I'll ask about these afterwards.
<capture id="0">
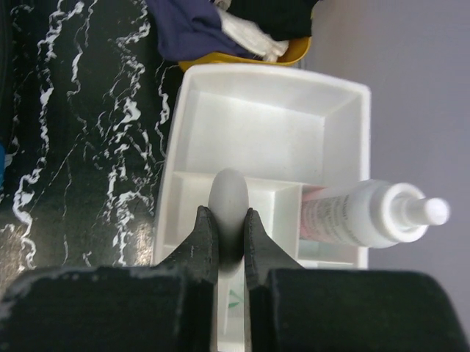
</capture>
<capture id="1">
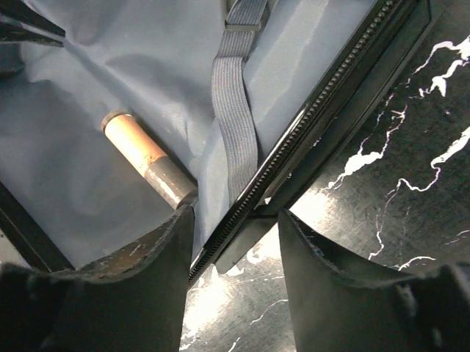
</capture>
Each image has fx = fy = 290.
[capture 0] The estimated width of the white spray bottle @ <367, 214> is 42 millimetres.
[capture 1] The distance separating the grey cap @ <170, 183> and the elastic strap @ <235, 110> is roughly 105 millimetres.
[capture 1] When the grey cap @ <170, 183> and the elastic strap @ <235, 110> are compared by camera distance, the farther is the grey cap.
